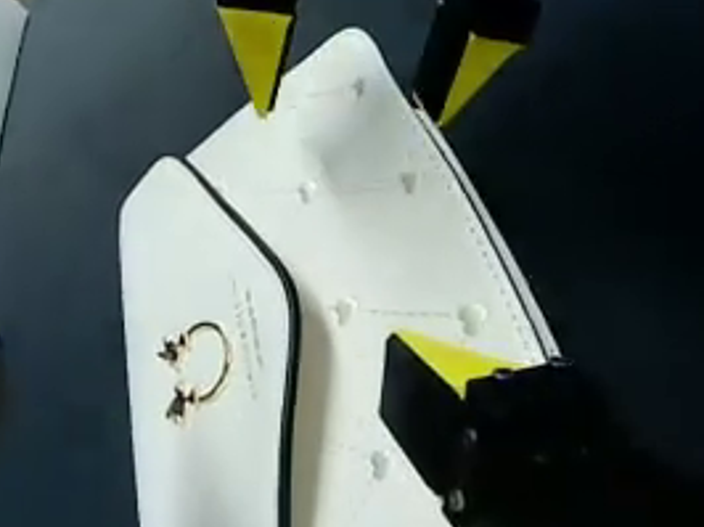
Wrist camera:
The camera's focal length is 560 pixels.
I'd like the distance from the camera to the point at column 295, row 234.
About 18.1 cm.
How far would I have to move to get from the point at column 348, row 94 to the white bag @ column 337, row 443 in a straight line?
Roughly 11.8 cm.
Report the depth value at the white bag @ column 337, row 443.
Close to 14.5 cm.
Now determine: the point at column 488, row 266 or the point at column 377, row 72, which is farther from the camera?
The point at column 377, row 72, it's more distant.
If you stretched a string from the point at column 136, row 149 straight to the point at column 295, row 234, how long would it be?
Straight line: 21.8 cm.
At what distance from the camera does the point at column 207, row 88 appear?
33.7 cm or so.
For this image, determine the depth of the point at column 348, row 94.
Around 19.3 cm.
Which has the larger depth value, the point at column 617, row 284 or the point at column 136, row 149?
The point at column 136, row 149, it's more distant.
